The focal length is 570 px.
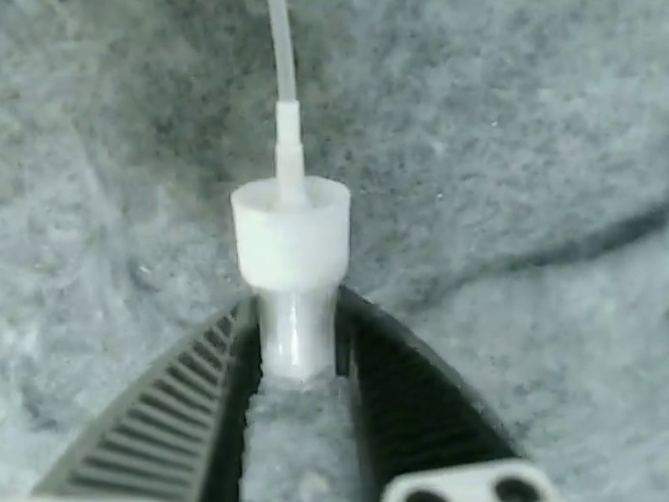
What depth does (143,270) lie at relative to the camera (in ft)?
0.453

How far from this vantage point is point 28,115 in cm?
12.3

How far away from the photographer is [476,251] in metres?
0.134

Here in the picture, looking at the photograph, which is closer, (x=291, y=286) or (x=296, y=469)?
(x=291, y=286)

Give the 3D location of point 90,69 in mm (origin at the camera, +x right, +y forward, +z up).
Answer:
(-50, 119, 37)

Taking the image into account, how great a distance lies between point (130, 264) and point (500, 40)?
9.6 centimetres

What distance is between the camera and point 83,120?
0.405 ft

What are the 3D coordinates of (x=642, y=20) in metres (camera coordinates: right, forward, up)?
(0.061, 0.113, 0.045)

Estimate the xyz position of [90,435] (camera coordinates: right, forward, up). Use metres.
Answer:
(-0.037, 0.089, -0.028)

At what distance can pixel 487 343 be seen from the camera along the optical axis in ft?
0.470

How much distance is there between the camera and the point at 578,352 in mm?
144

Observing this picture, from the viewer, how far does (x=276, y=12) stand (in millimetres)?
113

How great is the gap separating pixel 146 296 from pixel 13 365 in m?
0.044

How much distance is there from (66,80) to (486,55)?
8.7 cm

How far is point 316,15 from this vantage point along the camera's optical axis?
0.113 metres

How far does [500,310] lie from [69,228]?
104 mm

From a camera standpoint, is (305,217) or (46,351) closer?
(305,217)

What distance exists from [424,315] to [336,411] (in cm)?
3.6

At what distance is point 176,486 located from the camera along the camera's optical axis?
81 millimetres

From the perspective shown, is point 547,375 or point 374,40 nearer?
point 374,40

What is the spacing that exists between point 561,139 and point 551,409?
7.2 cm
